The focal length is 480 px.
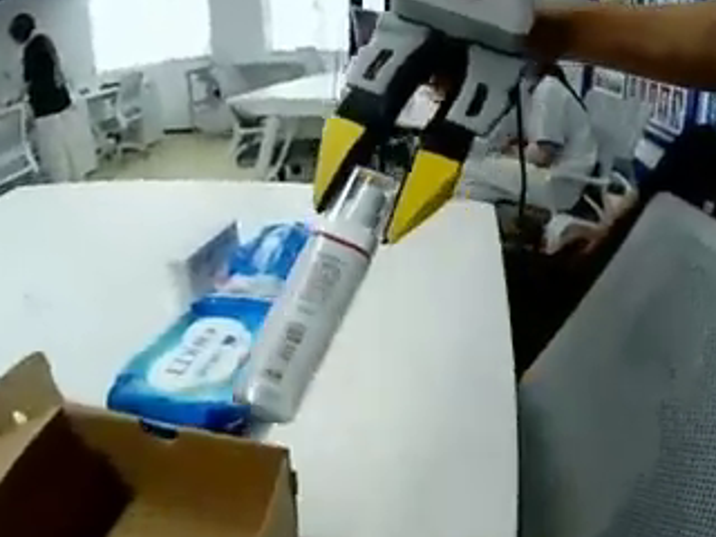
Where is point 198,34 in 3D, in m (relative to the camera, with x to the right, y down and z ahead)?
(-1.673, -2.688, 4.626)

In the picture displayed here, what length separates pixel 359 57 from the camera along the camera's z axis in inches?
9.45

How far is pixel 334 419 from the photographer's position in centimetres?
36.5

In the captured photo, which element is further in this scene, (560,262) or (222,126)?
(222,126)

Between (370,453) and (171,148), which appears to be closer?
(370,453)

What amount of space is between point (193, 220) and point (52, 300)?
0.280 metres

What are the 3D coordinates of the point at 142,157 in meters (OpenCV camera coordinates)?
(-2.054, -1.148, 4.196)

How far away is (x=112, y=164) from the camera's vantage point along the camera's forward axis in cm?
406.9

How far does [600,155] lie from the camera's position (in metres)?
1.799

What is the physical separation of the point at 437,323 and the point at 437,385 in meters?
0.099

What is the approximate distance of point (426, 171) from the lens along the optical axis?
8.44 inches

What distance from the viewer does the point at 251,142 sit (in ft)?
8.233

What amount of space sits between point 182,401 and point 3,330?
1.098 feet

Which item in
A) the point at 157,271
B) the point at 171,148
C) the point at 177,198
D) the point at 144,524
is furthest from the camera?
the point at 171,148

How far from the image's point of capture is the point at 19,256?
0.638 metres

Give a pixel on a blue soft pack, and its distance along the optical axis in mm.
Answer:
(204, 352), 378 mm

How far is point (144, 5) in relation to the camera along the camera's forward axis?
4500 millimetres

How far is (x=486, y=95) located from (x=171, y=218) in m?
0.645

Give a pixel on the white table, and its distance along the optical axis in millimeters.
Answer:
(435,419), 369 millimeters
